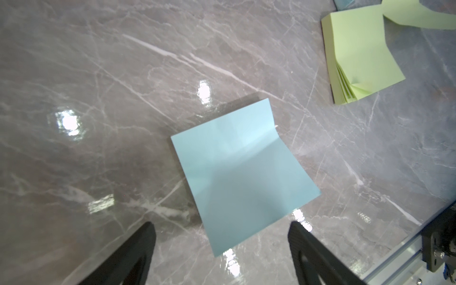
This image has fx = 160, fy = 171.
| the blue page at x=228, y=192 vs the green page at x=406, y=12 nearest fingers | the blue page |
